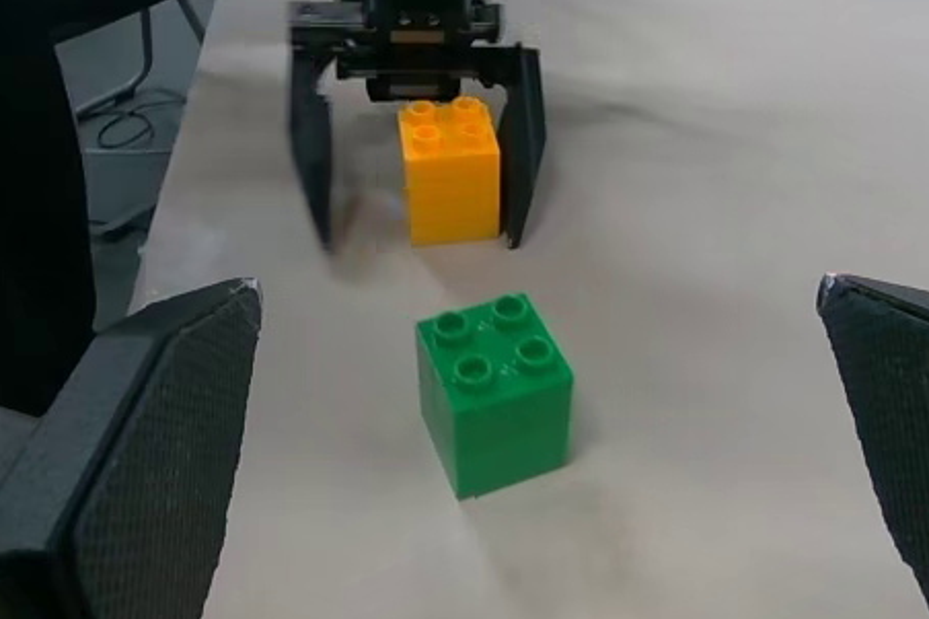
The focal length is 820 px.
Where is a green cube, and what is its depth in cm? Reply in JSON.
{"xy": [496, 391], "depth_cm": 18.4}
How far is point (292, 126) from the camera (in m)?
0.274
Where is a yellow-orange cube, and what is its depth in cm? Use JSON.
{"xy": [444, 169], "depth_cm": 25.6}
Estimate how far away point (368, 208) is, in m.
0.290
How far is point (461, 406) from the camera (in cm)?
18.0
